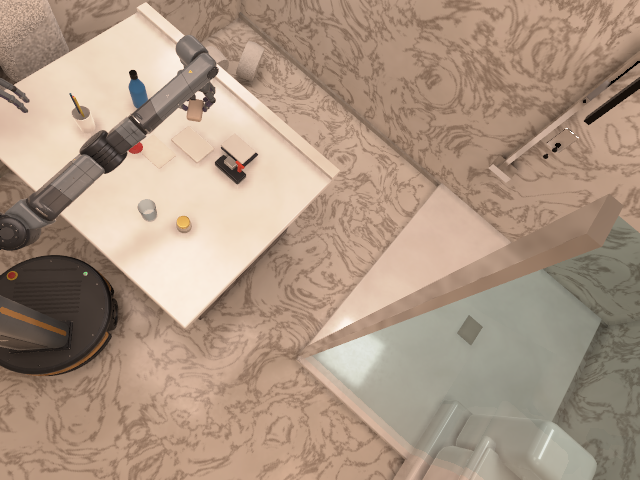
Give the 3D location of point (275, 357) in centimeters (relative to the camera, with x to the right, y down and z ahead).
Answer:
(-26.4, 69.8, 251.3)

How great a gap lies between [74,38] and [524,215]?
2883mm

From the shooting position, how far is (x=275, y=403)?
2429 mm

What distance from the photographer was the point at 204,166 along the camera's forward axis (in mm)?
1850

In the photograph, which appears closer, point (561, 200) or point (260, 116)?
point (260, 116)

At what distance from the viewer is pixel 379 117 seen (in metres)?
3.083

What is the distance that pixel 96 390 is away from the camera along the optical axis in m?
2.255

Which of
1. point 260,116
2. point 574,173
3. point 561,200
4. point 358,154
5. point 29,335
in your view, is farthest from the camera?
point 358,154

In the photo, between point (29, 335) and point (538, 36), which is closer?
point (29, 335)

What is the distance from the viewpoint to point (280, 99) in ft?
10.247

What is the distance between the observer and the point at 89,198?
5.561ft

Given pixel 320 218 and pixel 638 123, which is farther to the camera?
pixel 320 218

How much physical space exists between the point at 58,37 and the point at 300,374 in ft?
7.105

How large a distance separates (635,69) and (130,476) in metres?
3.065

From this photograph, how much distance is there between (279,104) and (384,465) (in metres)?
2.486

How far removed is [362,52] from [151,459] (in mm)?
2694

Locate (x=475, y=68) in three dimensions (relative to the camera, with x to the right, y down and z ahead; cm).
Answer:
(85.4, -94.2, 232.3)

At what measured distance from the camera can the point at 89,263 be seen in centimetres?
245.7

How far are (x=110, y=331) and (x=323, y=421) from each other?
4.304 ft

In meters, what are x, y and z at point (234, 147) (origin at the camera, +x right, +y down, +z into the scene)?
(-0.377, -0.408, 1.863)

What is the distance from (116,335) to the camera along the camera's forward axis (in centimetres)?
236.3

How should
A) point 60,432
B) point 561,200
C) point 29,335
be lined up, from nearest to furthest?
point 29,335 → point 60,432 → point 561,200

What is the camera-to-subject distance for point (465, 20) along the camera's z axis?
2172 millimetres
